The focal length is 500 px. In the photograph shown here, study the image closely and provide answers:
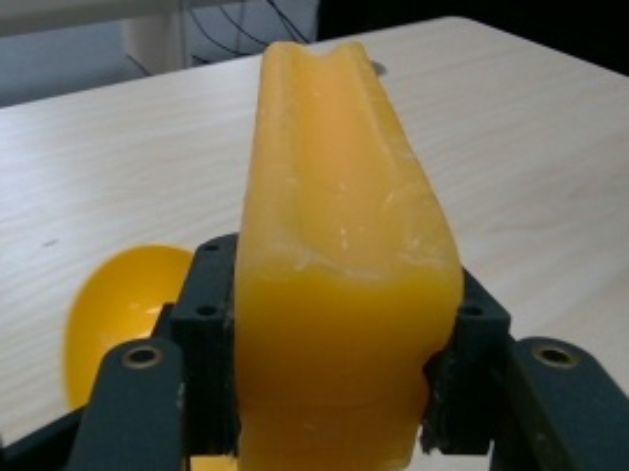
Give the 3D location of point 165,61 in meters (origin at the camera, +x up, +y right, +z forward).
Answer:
(0.587, -0.502, 1.658)

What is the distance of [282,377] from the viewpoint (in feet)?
0.248

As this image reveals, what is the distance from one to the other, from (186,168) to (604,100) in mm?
456

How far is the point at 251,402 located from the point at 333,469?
2.0 cm

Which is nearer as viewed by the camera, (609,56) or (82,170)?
(82,170)

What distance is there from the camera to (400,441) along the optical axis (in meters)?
0.084

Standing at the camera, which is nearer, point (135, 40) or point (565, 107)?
point (565, 107)

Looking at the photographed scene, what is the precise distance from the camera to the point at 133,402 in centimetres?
6.0

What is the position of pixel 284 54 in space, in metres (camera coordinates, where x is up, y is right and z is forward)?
(0.057, -0.010, 0.158)

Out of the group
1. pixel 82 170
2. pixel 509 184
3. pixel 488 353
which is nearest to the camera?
pixel 488 353

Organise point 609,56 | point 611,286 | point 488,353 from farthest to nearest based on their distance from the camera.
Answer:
point 609,56, point 611,286, point 488,353

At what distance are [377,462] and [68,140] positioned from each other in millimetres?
399

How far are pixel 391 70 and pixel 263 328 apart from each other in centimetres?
55.6

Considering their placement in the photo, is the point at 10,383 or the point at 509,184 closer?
the point at 10,383

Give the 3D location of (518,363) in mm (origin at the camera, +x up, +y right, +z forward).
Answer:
(-17, 27, 70)

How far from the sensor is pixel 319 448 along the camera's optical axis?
83 millimetres

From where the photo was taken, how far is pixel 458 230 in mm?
359

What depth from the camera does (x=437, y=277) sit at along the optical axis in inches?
2.83

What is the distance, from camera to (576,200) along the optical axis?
15.92 inches

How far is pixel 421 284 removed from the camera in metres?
0.071

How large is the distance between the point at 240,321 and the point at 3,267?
273 mm

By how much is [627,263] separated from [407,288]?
34.1cm

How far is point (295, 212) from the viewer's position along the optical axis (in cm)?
7.7
